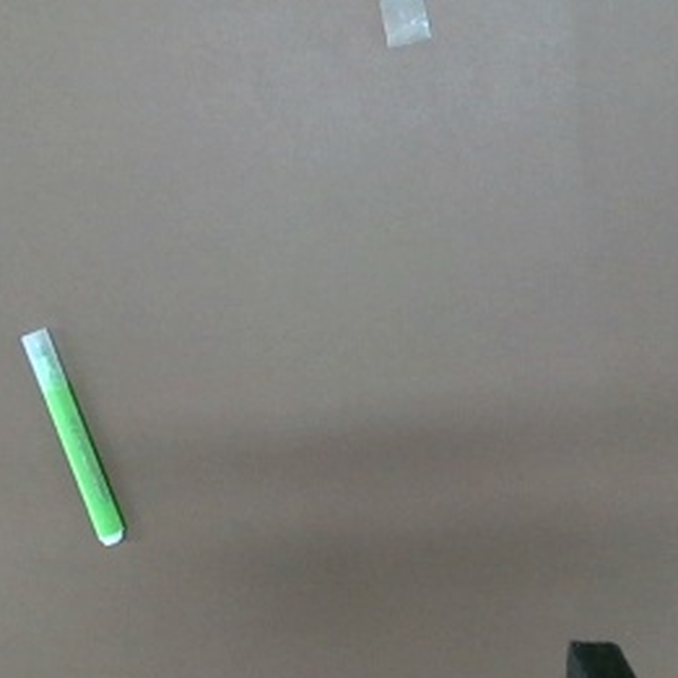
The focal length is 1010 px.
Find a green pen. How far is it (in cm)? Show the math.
Pixel: (42, 351)
Endpoints: (34, 334), (116, 542)
Size in pixels = √((116 - 34)² + (542 - 334)²) = 224 px
Real size ≈ 12.9 cm
Distance = focal length · real size / size in pixels = 1010 · 12.9 / 224 = 58.2 cm
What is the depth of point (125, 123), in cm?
56.6
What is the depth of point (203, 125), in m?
0.562
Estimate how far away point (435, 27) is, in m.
0.546
